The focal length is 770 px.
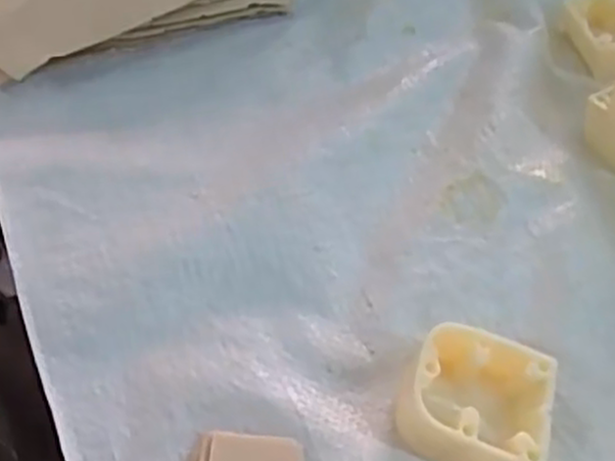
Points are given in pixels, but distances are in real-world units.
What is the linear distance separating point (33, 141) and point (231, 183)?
10.7 centimetres

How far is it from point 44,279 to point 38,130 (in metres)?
0.10

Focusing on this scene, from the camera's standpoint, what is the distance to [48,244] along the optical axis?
0.35m

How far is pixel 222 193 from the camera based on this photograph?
0.38 m

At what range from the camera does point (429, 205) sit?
0.40m

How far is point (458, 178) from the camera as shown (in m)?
0.40

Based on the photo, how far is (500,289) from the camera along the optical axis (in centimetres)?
37.2

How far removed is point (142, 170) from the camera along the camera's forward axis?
1.269 ft

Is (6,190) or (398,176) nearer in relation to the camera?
(6,190)

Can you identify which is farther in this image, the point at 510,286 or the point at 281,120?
the point at 281,120

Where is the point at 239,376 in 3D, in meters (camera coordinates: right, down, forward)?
(-0.029, 0.062, 0.335)

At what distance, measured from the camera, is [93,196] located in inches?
14.61

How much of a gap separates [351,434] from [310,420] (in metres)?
0.02

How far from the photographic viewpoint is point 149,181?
0.38m

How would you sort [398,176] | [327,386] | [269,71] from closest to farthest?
1. [327,386]
2. [398,176]
3. [269,71]

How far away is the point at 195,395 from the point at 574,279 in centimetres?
18.9

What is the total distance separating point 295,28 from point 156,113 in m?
0.11

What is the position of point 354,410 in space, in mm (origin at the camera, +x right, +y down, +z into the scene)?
(20, 77, 339)

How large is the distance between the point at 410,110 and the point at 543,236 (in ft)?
0.35

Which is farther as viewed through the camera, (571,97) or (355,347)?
(571,97)

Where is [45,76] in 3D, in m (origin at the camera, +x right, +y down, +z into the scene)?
(-0.150, -0.088, 0.434)

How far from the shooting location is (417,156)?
420mm

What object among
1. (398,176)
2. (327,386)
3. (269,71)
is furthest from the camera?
(269,71)
